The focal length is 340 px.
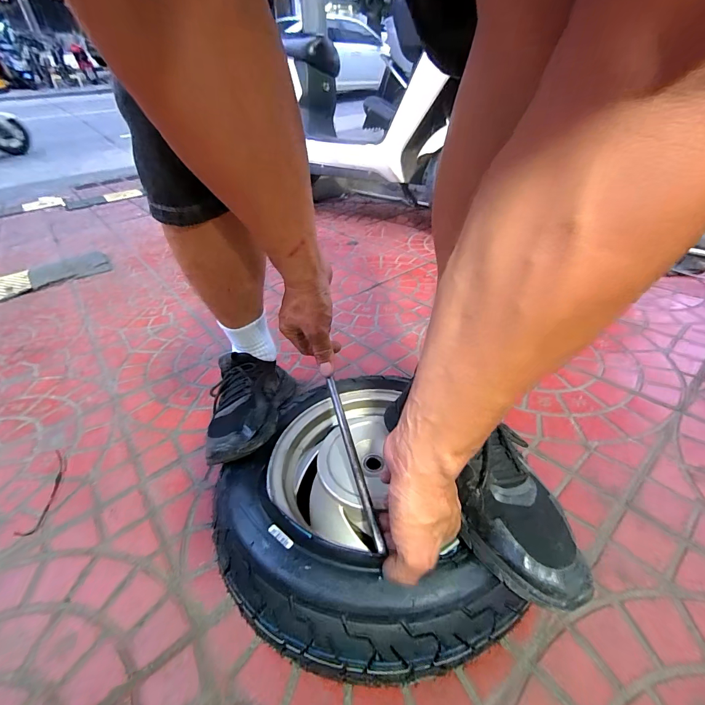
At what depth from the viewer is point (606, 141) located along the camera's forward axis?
0.456 ft

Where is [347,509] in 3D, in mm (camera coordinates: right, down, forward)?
(-5, 183, 402)

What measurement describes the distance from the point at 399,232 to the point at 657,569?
1.292 metres

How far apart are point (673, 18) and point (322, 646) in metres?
0.430

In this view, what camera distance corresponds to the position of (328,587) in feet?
1.041

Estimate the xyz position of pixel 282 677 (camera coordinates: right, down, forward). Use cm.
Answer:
(-7.2, 33.1, 34.9)

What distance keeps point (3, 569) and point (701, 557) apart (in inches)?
34.26

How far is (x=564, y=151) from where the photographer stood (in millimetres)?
151

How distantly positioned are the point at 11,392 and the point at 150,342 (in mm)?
282

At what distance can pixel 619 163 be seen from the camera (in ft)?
0.451

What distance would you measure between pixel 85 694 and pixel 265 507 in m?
0.247

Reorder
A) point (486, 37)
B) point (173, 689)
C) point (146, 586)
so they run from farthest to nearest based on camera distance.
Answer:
point (146, 586)
point (173, 689)
point (486, 37)

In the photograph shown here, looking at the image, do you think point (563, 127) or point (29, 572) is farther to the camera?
point (29, 572)

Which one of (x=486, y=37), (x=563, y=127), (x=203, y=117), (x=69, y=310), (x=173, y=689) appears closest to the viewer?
(x=563, y=127)

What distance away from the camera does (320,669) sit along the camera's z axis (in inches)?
12.01

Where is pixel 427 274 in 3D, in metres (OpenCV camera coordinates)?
(0.238, -0.245, 1.084)

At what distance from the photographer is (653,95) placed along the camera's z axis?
127mm

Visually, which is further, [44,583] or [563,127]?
[44,583]

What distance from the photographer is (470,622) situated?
0.296 metres

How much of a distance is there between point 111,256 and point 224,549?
4.851 feet

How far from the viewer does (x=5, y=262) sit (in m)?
1.467

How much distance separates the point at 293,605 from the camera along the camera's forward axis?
12.23 inches
